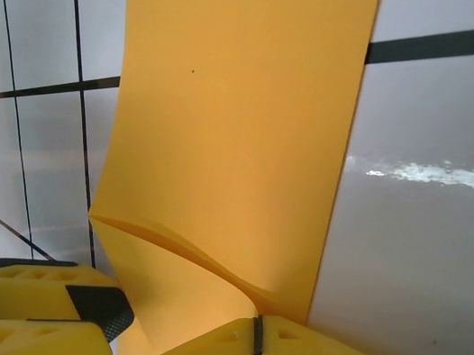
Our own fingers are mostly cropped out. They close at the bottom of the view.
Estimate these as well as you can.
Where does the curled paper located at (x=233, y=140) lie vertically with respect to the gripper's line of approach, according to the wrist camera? The TCP, moving up or down in the tool frame to center on the curled paper located at (x=233, y=140), needs to go 0.045 m up.
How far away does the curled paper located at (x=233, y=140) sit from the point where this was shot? The image puts the curled paper located at (x=233, y=140) at a depth of 0.098 m.
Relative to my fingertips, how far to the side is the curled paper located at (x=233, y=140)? The sideways correction needed to align the end effector with the curled paper located at (x=233, y=140) is 0.007 m left.
